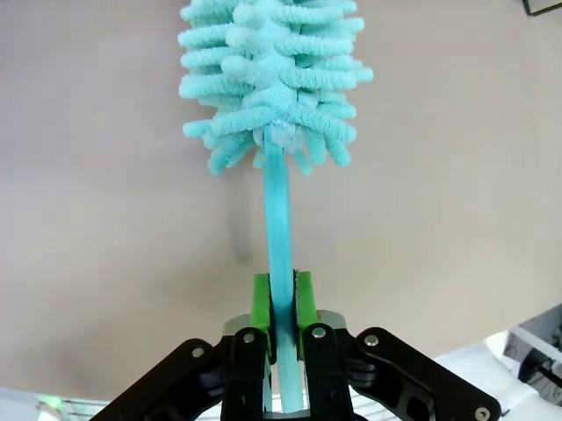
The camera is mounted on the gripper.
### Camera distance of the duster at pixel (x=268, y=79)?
~101 mm

